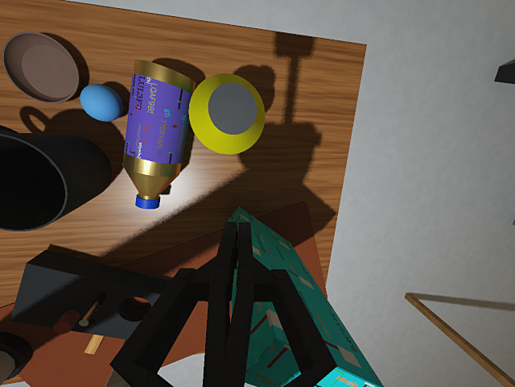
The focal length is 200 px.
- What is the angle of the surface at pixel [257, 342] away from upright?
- 0 degrees
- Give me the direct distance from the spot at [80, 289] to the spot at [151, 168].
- 9.0 inches
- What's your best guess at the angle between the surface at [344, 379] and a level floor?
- 0 degrees
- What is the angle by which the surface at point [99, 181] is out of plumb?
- 2 degrees
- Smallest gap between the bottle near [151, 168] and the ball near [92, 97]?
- 0.6 inches
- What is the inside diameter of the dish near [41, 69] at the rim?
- 2.8 inches
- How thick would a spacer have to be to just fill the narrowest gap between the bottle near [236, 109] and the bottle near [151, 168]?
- 0.4 inches
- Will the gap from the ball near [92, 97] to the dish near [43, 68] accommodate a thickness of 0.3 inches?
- Yes
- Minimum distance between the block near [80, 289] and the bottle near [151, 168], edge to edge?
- 5.3 inches
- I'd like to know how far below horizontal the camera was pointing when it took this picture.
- 70 degrees
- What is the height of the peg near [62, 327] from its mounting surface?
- 0.8 inches
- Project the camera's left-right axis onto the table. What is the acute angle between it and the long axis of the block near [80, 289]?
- 27 degrees
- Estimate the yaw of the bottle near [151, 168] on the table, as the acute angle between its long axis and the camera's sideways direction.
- 74 degrees
